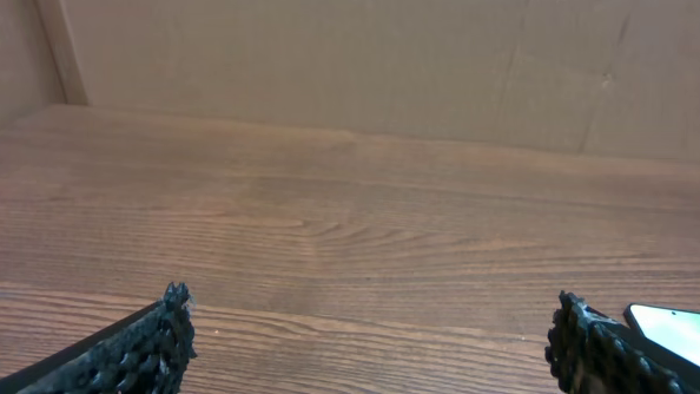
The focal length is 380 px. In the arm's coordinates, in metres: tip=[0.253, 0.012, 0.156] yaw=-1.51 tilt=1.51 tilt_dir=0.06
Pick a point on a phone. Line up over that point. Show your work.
Phone: pixel (691, 333)
Where the gripper would land: below the picture
Gap right in the picture ≈ 0.265 m
Gap up in the picture ≈ 0.137 m
Picture right, in the arm's axes = (cos(yaw), sin(yaw)) = (cos(-1.51), sin(-1.51)) = (0.061, -0.998)
Picture up, in the arm's axes = (-sin(yaw), cos(yaw)) = (0.998, 0.061)
Move = gap right · picture right + gap up · picture up = 0.265 · (0.061, -0.998) + 0.137 · (0.998, 0.061) = (0.153, -0.256) m
Target = tip + move = (0.253, 0.012) + (0.153, -0.256) = (0.406, -0.244) m
Length of the move = √(0.153² + (-0.256)²) = 0.298 m
Lined up to begin with (within 0.02 m)? 0.298 ≥ 0.02, so no
